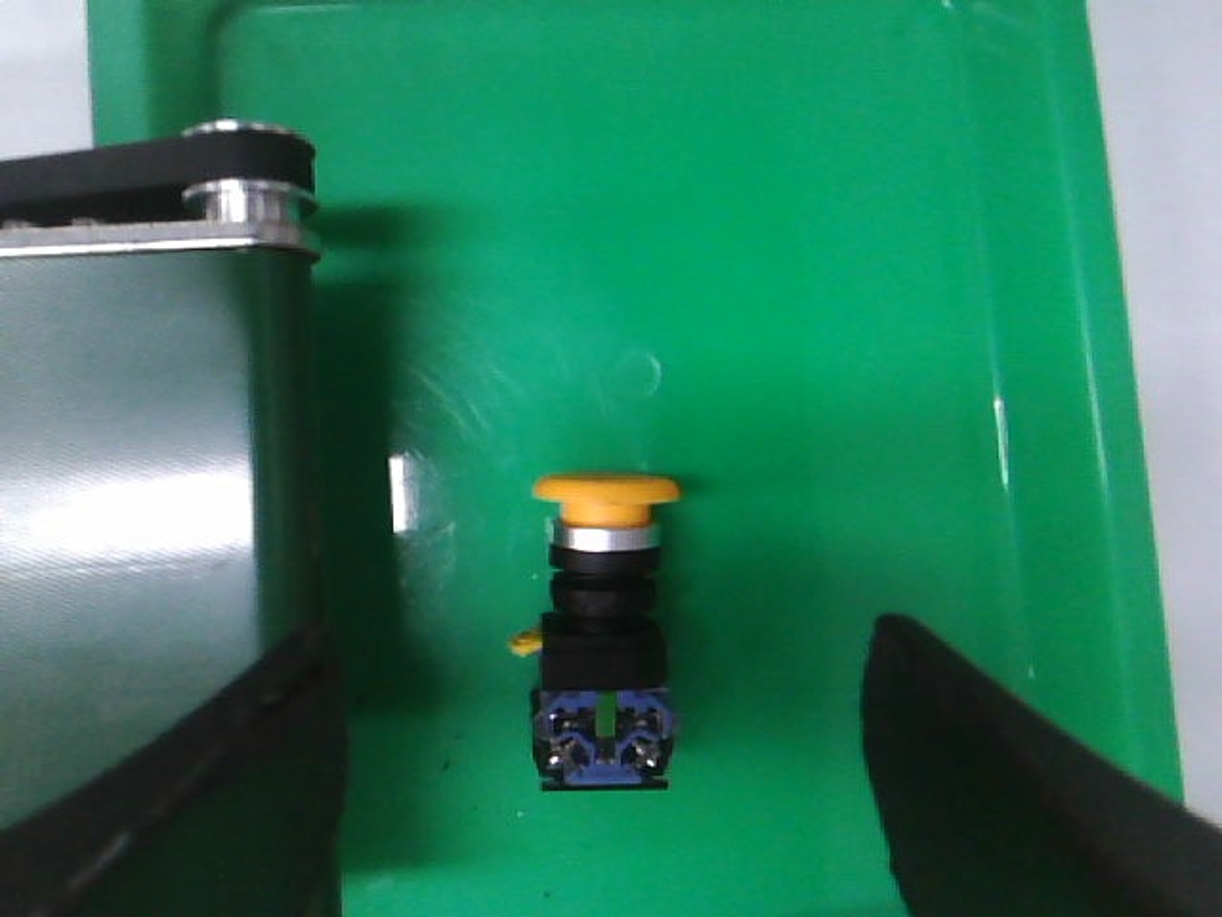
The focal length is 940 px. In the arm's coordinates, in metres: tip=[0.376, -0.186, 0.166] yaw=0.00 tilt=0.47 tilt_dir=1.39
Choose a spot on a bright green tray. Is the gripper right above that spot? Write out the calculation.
Bright green tray: pixel (778, 253)
Going straight down, the gripper lands at: (581, 613)
Offset right in the image ~ 0.062 m
Offset up in the image ~ 0.102 m
Image right, in the arm's axes = (cos(yaw), sin(yaw)) = (cos(0.00), sin(0.00)) = (1.000, 0.000)
Image up, in the arm's axes = (-sin(yaw), cos(yaw)) = (0.000, 1.000)
Move = offset right * image right + offset up * image up = 0.062 * (1.000, 0.000) + 0.102 * (0.000, 1.000) = (0.062, 0.102) m
Goal = tip + move = (0.376, -0.186) + (0.062, 0.102) = (0.438, -0.084) m
Distance to move = sqrt(0.062**2 + 0.102**2) = 0.119 m
Lined up (within 0.02 m)? 0.119 >= 0.02, so no
